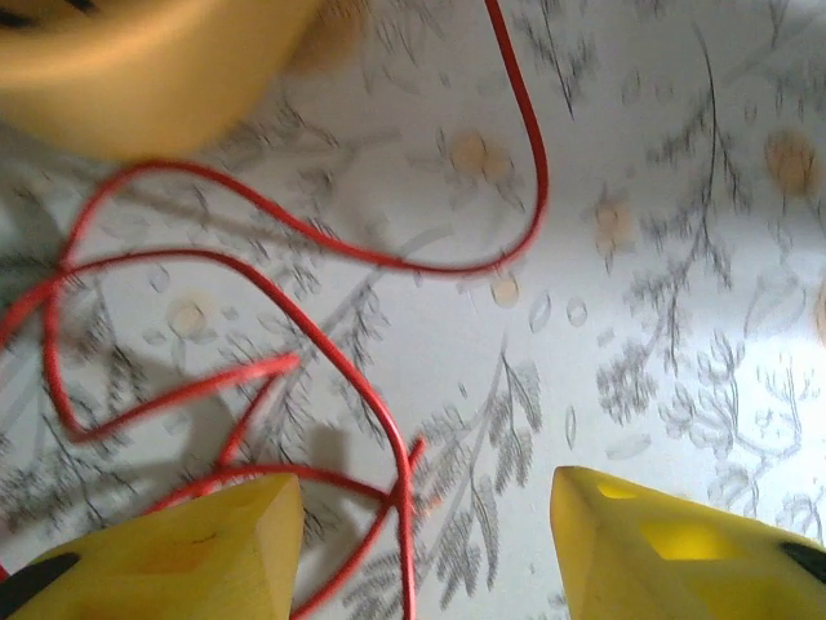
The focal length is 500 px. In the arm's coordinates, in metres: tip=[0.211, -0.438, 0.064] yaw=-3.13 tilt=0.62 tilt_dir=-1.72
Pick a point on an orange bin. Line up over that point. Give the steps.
Orange bin: at (142, 65)
Where the gripper would land: (407, 463)
Gap right in the image ≈ -0.050 m
Gap up in the image ≈ 0.075 m
Image right, in the arm's axes = (cos(yaw), sin(yaw)) = (cos(-3.13), sin(-3.13)) = (-1.000, -0.012)
Image up, in the arm's axes = (-sin(yaw), cos(yaw)) = (0.012, -1.000)
Move = gap right × image right + gap up × image up = -0.050 × (-1.000, -0.012) + 0.075 × (0.012, -1.000) = (0.051, -0.074) m
Target = tip + move = (0.211, -0.438) + (0.051, -0.074) = (0.262, -0.512) m
Length of the move = √(0.051² + (-0.074)²) = 0.090 m
Lined up before the move (within 0.02 m)? 0.090 ≥ 0.02, so no
